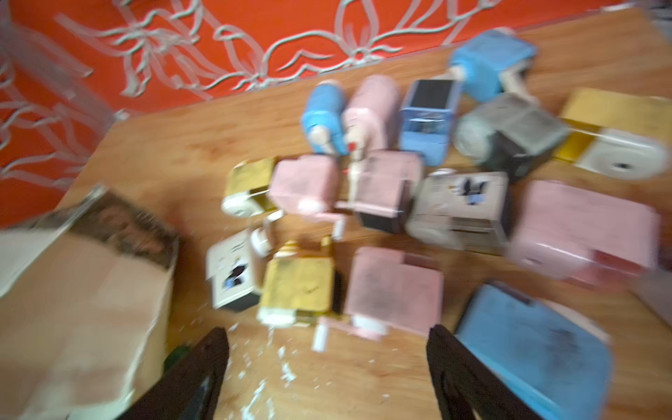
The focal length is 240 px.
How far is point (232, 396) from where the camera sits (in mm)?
257

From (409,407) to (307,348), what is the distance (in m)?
0.11

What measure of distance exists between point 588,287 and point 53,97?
101.9cm

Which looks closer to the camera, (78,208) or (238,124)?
(78,208)

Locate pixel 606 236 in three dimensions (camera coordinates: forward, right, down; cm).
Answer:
(17.7, 21.0, 2.2)

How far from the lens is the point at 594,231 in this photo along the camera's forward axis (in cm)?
18.1

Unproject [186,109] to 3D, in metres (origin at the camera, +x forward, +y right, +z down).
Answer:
(0.602, -0.367, -0.229)

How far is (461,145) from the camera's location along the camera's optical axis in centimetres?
29.0

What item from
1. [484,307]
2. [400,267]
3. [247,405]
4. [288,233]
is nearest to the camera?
[484,307]

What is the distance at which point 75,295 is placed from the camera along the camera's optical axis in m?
0.22

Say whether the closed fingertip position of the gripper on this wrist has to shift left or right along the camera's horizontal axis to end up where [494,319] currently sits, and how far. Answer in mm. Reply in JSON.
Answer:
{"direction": "right", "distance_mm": 123}

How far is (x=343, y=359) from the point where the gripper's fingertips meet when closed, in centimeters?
17.7

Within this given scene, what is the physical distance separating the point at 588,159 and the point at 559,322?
0.585 feet

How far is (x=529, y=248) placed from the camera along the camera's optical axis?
0.653 feet

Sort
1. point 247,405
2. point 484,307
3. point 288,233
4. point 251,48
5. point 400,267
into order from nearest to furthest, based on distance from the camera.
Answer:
point 484,307, point 400,267, point 247,405, point 288,233, point 251,48

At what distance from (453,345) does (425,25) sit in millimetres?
517

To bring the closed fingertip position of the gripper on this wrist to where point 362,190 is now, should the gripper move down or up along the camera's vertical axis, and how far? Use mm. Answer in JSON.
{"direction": "up", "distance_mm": 67}

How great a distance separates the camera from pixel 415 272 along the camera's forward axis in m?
0.21

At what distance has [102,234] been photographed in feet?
0.87

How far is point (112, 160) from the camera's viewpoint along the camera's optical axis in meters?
0.60

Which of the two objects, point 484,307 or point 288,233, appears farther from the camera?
point 288,233

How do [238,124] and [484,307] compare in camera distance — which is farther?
[238,124]

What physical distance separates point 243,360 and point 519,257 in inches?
12.04

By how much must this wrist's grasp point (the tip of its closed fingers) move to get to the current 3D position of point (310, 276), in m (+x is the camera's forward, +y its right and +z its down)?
(0.151, -0.020, 0.018)

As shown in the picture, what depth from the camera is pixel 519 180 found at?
0.851 feet

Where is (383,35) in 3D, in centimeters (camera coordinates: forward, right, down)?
(45.6, 10.4, -30.7)

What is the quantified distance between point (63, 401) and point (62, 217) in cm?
16.9
